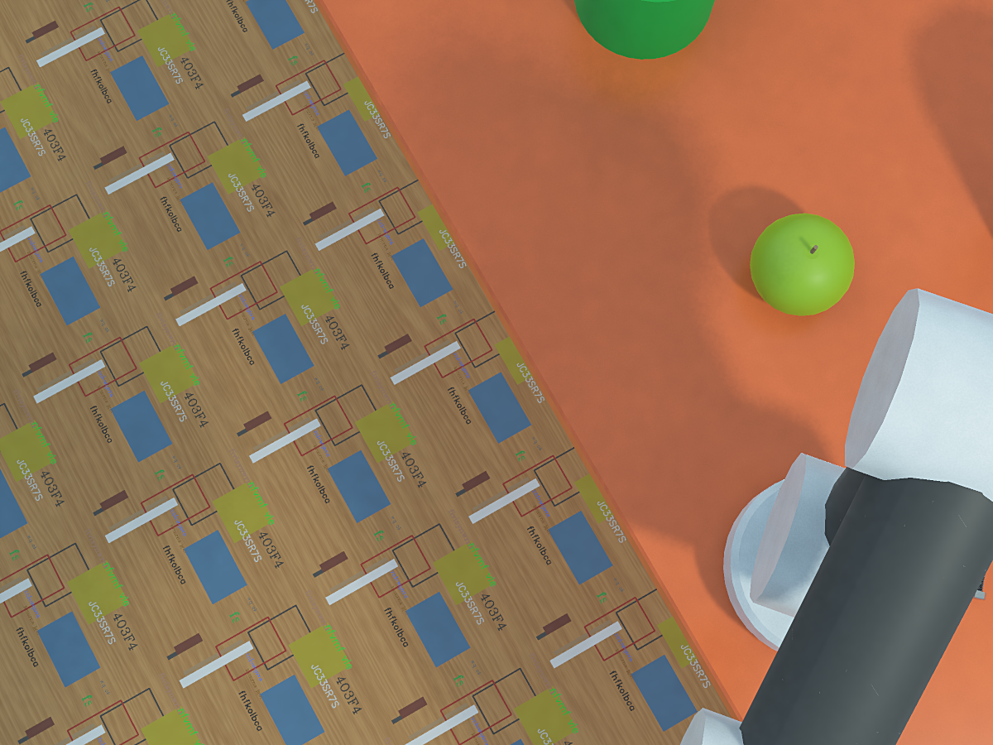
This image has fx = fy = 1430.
1. How far from the camera would you say point 937,331 is? Tell me briefly.
About 58.7 centimetres.
2. Please verify whether the lens is less than 170 centimetres from point 820,277.
Yep
3. If I drew a straight line from point 820,277 to point 837,234, how long would it be? Tell me briefly.
Somewhere around 3.0 centimetres.
4. is point 827,454 more distant from the lens than point 0,41
Nope
